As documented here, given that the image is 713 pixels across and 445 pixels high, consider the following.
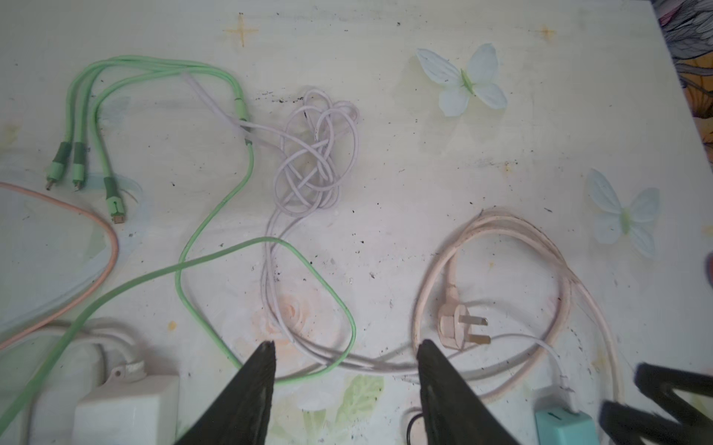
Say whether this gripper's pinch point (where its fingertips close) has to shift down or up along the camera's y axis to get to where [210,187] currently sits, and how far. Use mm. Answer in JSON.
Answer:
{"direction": "up", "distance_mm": 74}

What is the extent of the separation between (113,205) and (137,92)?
0.331 feet

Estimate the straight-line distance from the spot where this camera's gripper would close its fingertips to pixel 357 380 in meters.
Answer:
0.151

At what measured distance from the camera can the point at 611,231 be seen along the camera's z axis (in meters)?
0.289

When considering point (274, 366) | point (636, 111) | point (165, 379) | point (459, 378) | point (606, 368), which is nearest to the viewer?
point (459, 378)

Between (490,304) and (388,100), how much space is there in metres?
0.224

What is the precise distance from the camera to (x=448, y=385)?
0.071m

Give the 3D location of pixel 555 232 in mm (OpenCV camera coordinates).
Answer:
(230, 19, 277)

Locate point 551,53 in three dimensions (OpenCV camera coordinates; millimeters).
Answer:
(262, -192, 320)

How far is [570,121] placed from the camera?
1.005 feet

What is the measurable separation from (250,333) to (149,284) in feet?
0.297

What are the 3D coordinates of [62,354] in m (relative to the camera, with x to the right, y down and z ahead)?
(-0.215, 0.099, 0.188)

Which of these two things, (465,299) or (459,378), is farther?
(465,299)

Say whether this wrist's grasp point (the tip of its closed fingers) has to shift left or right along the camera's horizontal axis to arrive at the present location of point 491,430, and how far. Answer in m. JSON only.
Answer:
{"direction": "right", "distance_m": 0.034}

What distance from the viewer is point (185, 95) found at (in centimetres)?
23.7

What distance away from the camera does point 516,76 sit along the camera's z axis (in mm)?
305

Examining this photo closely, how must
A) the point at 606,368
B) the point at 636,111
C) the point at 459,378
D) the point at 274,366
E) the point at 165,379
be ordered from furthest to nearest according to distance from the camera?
the point at 636,111 > the point at 606,368 > the point at 165,379 > the point at 274,366 > the point at 459,378

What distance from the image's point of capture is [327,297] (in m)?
0.227

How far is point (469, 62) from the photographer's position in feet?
0.974

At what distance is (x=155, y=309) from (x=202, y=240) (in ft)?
0.198

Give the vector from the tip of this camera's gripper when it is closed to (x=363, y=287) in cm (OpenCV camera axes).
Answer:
(1.5, 1.3, 13.9)

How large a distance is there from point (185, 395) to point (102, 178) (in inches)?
7.14

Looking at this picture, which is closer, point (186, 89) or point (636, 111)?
point (186, 89)

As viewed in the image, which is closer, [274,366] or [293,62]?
[274,366]

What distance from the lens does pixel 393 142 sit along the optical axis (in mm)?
263

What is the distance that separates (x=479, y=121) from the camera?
0.936ft

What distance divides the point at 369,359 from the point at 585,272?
0.837 feet
